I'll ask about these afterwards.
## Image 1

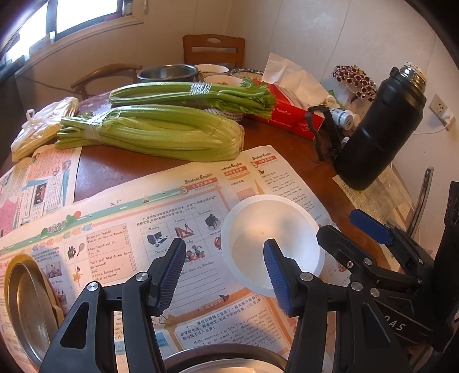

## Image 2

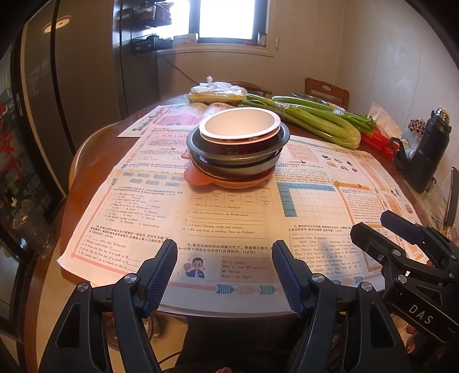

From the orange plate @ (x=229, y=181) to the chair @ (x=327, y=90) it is 138.3cm.
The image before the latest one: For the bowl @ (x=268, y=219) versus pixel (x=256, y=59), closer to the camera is the bowl @ (x=268, y=219).
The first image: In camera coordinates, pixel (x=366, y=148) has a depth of 24.3cm.
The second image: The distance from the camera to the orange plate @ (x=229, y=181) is 22.7cm.
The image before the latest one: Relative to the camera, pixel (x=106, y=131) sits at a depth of 22.5cm.
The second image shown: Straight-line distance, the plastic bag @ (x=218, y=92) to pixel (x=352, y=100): 118.4cm.
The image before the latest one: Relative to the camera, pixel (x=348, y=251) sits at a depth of 9.8cm.
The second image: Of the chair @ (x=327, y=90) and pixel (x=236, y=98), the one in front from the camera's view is pixel (x=236, y=98).
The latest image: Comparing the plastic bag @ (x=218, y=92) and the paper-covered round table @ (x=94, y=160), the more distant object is the plastic bag.
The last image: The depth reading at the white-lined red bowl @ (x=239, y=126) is 25.6cm.
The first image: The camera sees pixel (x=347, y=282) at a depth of 19.2cm.
